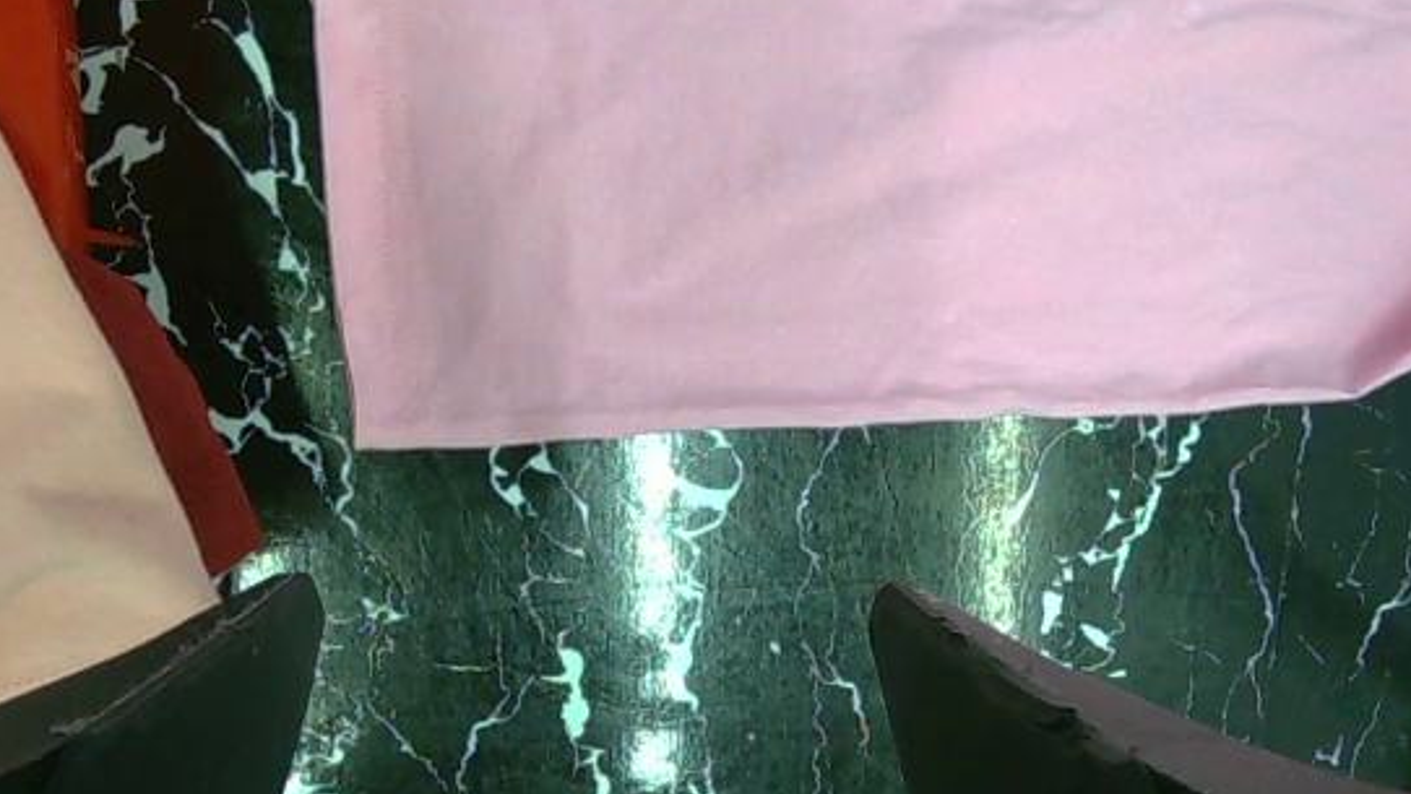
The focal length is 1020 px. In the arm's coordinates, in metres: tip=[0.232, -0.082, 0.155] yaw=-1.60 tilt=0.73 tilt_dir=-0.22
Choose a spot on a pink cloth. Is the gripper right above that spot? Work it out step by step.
Pink cloth: at (717, 131)
Where the gripper would land: (516, 468)
Offset right in the picture ≈ 0.055 m
Offset up in the picture ≈ 0.095 m
Picture right, in the arm's axes = (cos(yaw), sin(yaw)) = (cos(-1.60), sin(-1.60)) = (-0.029, -1.000)
Picture up, in the arm's axes = (-sin(yaw), cos(yaw)) = (1.000, -0.029)
Move = offset right × picture right + offset up × picture up = 0.055 × (-0.029, -1.000) + 0.095 × (1.000, -0.029) = (0.093, -0.058) m
Goal = tip + move = (0.232, -0.082) + (0.093, -0.058) = (0.325, -0.140) m
Distance to move = √(0.093² + (-0.058)²) = 0.110 m
Lined up (within 0.02 m)? 0.110 ≥ 0.02, so no
